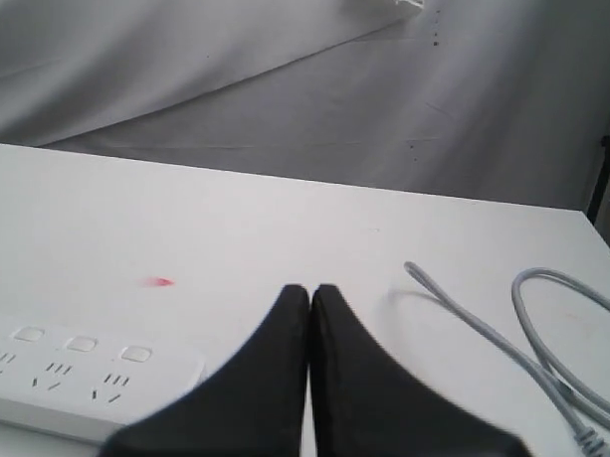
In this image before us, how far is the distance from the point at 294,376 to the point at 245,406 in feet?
0.042

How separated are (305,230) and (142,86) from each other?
0.826m

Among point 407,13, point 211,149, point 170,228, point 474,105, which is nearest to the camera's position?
point 170,228

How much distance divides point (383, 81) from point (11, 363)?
1.017 metres

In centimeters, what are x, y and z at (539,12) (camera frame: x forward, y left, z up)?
(106.8, -51.5, 47.5)

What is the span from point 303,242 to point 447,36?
0.781 m

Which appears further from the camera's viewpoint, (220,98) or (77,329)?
(220,98)

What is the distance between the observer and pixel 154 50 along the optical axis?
3.823ft

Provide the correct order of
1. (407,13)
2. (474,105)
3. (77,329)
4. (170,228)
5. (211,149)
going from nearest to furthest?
1. (77,329)
2. (170,228)
3. (407,13)
4. (474,105)
5. (211,149)

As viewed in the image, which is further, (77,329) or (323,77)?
(323,77)

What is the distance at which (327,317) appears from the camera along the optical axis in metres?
0.098

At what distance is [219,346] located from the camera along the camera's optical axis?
0.406m

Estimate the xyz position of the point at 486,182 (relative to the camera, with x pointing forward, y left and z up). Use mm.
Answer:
(1249, -460, 118)

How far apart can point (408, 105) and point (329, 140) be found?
0.211m

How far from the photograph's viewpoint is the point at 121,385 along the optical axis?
0.325 metres

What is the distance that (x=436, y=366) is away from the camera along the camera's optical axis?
0.404 m

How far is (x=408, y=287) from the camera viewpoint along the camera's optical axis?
49.9cm

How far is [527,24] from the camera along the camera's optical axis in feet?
3.544

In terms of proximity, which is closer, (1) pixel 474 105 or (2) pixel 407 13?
(2) pixel 407 13

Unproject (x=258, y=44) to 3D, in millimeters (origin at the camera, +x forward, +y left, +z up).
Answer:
(1143, 110, 436)

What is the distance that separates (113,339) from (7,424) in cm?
8.1

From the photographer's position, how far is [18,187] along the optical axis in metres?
0.643

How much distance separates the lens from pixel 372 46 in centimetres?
113.1
